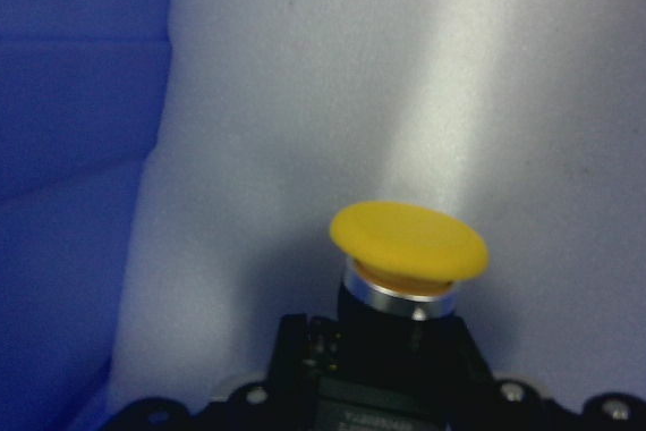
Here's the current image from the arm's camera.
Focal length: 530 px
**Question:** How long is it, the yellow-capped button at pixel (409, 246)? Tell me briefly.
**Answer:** The physical length of the yellow-capped button at pixel (409, 246) comes to roughly 4.3 centimetres.

